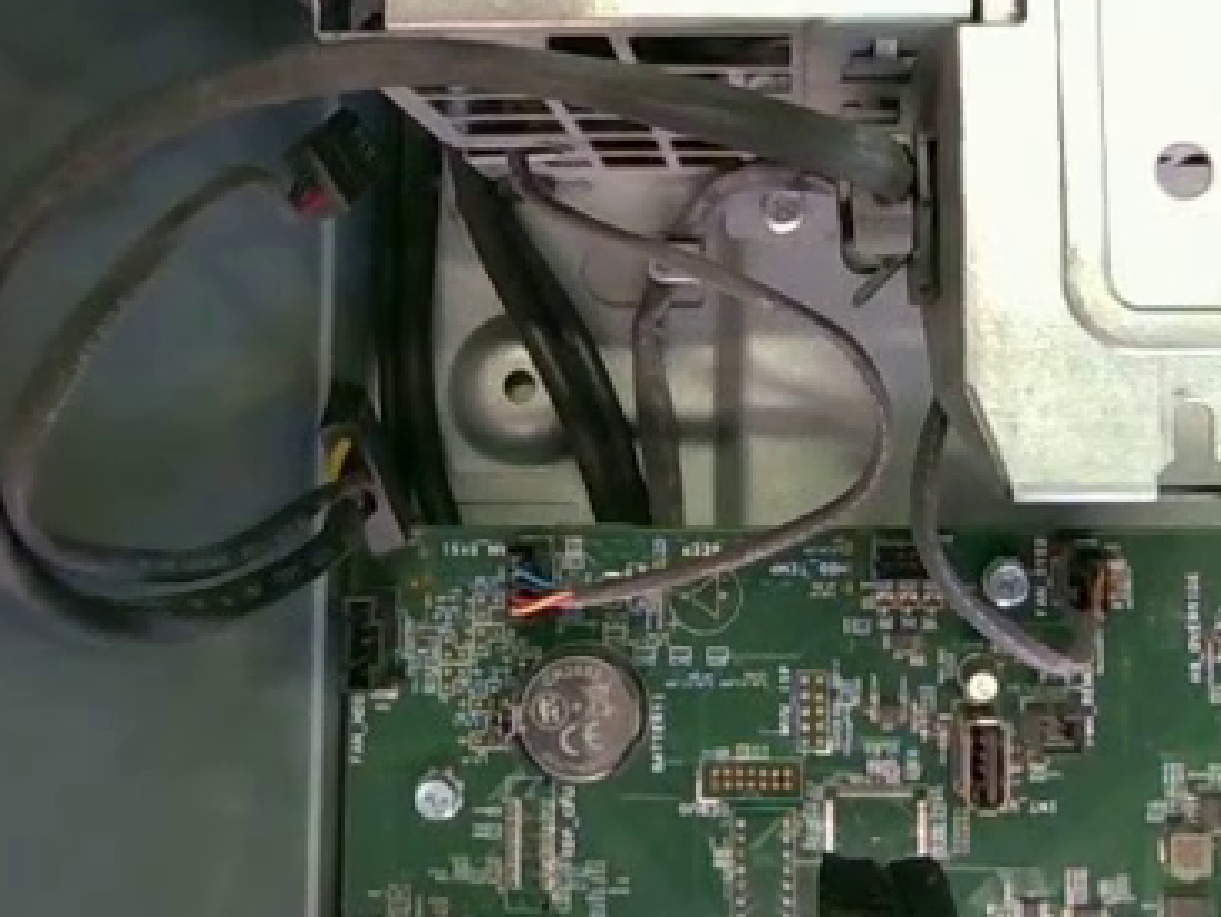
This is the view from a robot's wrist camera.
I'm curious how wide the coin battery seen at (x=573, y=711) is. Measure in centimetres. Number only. 2.1
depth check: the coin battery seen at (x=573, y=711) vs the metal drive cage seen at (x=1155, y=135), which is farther coin battery
